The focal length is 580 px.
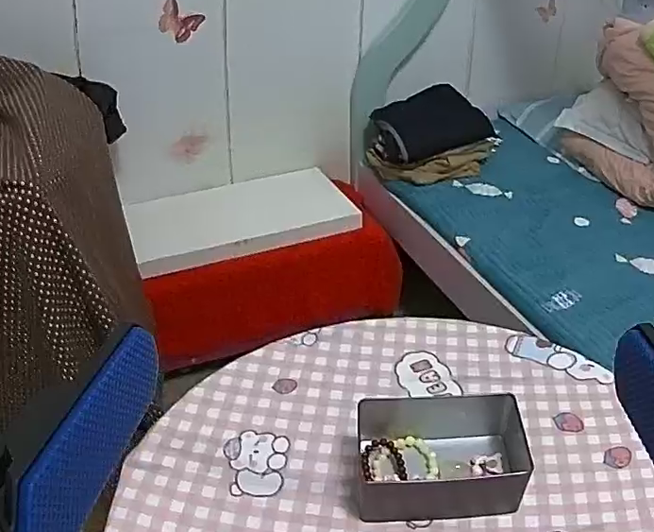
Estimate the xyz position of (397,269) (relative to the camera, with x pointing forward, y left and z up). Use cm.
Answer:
(161.1, -19.6, -1.1)

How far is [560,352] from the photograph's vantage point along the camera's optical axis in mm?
639

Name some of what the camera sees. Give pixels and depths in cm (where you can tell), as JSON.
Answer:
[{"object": "small trinket", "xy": [488, 467]}, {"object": "pale green beaded bracelet", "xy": [419, 455]}, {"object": "red bench", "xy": [273, 290], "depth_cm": 146.7}]

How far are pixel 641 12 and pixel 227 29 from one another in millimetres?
1566

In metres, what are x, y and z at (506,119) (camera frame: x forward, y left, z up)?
(1.876, -0.614, 0.494)

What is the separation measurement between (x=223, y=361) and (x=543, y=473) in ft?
3.741

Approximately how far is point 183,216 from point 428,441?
1.123 meters

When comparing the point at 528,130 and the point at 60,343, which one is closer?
the point at 60,343

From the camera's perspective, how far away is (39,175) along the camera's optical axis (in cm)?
74.6

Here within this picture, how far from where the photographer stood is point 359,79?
1.633 meters

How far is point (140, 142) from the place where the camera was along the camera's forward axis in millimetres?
1505

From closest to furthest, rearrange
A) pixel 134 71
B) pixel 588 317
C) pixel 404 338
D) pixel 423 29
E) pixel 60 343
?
pixel 404 338 → pixel 60 343 → pixel 588 317 → pixel 134 71 → pixel 423 29

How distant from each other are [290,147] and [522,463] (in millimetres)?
1354

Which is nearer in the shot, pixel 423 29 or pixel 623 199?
pixel 623 199

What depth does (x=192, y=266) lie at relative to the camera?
4.599ft

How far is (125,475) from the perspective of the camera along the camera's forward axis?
521 millimetres

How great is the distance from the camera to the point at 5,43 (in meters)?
1.220

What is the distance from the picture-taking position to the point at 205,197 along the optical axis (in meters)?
1.614
